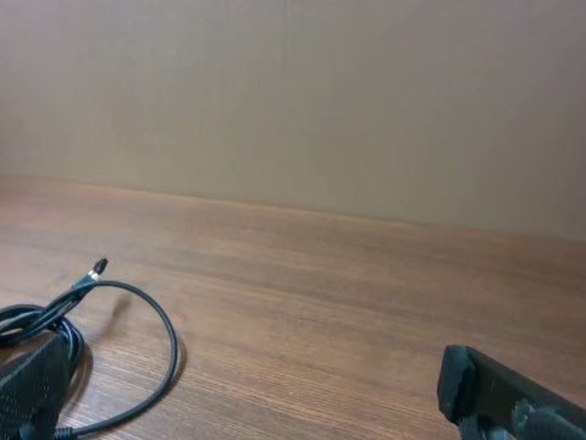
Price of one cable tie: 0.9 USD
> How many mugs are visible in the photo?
None
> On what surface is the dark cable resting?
On the brown wood-grain surface
> Given the point at (22, 383) and the plain beige wall @ (299, 99), return the one closer to the camera.
The point at (22, 383)
> Which is farther out, the point at (382, 383) or the point at (296, 153)?
The point at (296, 153)
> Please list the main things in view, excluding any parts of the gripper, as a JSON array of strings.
["dark cable", "brown wood-grain surface", "plain beige wall"]
> I wonder if the point at (582, 307) is further away from the camera than the point at (324, 102).
No
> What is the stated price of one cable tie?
0.9 USD
